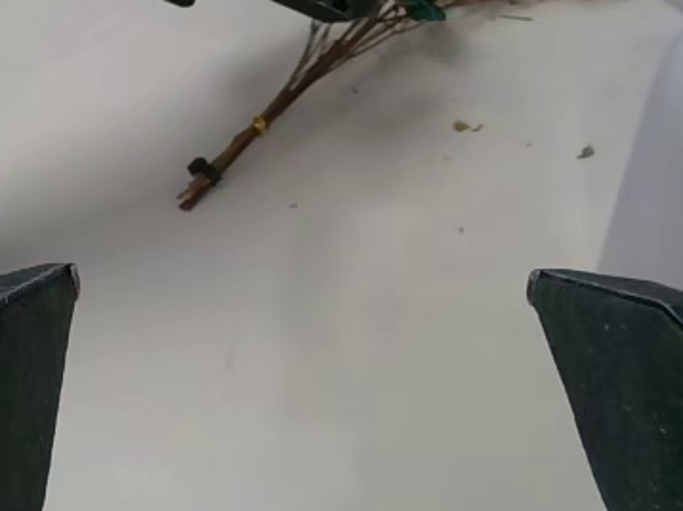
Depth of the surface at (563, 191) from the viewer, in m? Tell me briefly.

Approximately 0.323m.

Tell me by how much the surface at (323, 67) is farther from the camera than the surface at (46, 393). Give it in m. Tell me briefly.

By about 0.283m.

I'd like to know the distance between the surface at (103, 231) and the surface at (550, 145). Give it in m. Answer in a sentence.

That's roughly 0.197m.

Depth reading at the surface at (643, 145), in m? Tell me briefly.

Estimated at 0.224m.

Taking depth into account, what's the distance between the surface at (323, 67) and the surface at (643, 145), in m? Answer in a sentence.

It's about 0.184m.

